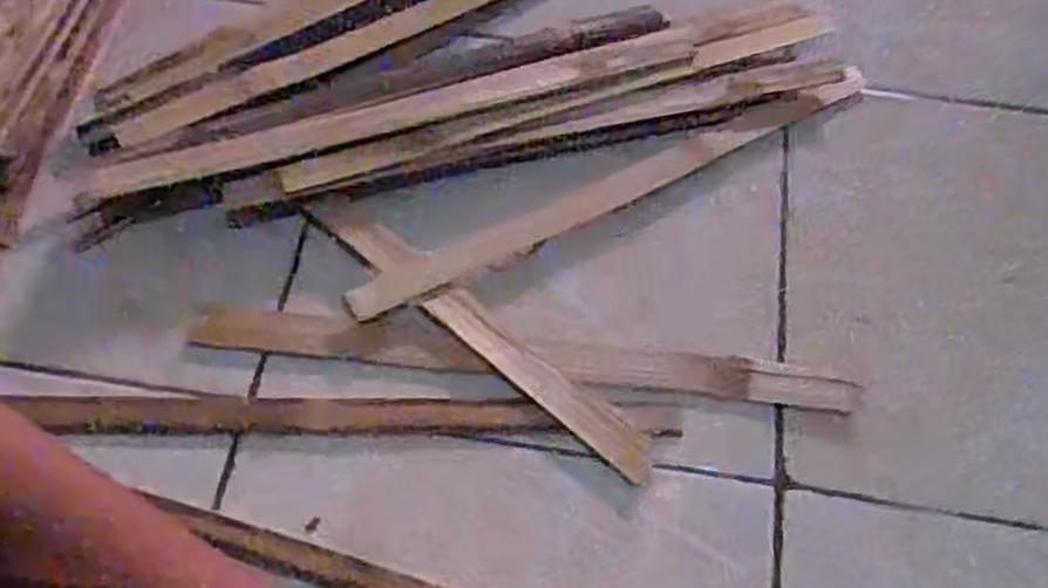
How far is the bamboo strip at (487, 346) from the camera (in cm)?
56.1
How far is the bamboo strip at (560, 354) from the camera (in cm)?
55.6
